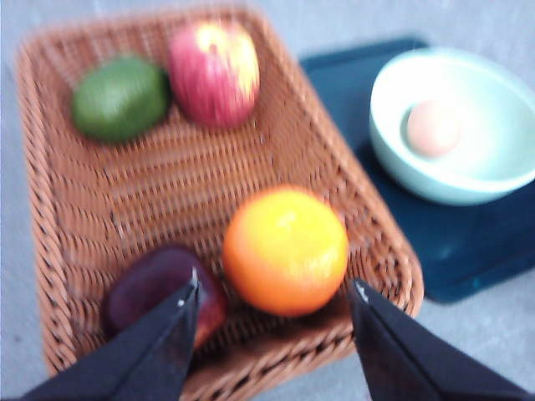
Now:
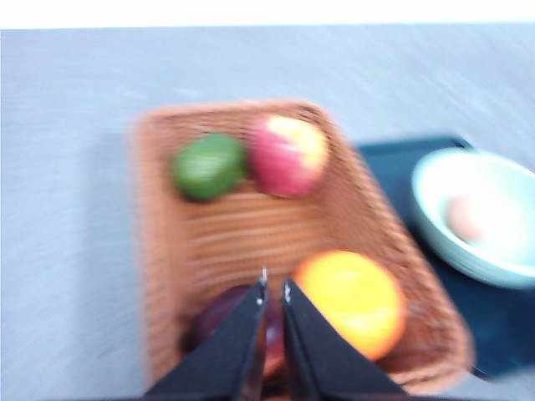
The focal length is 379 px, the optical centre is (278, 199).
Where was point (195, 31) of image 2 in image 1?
out of view
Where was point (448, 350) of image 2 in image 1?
[396, 286]
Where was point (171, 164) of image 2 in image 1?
[70, 100]
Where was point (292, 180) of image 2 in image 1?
[220, 109]
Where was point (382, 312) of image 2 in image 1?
[322, 258]
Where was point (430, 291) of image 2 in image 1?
[378, 224]
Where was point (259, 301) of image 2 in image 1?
on the gripper
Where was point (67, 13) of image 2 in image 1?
out of view
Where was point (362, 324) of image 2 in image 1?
[299, 274]
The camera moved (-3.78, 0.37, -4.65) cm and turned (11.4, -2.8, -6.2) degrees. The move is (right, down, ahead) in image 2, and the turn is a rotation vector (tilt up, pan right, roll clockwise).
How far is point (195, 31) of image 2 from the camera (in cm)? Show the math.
Match in image 1: out of view, so can't triangulate
Estimated depth ≈ 64.4 cm
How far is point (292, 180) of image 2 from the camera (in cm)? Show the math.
Match in image 1: (220, 109)
Lens distortion: small
Without the rotation = (220, 109) rotated by (-11.4, 2.8, 6.2) degrees = (246, 182)
Parallax in x = 246 - 292 = -46 px
Pixels from centre = 246 - 278 = -32 px
Depth = (focal length × move right - pixels from centre × move ahead) / parallax = (379 × (-3.78) - (-32) × (-4.65)) / (-46) = (-1432.62 - 148.8) / (-46) = -1581.42 / (-46) = 34.4 cm
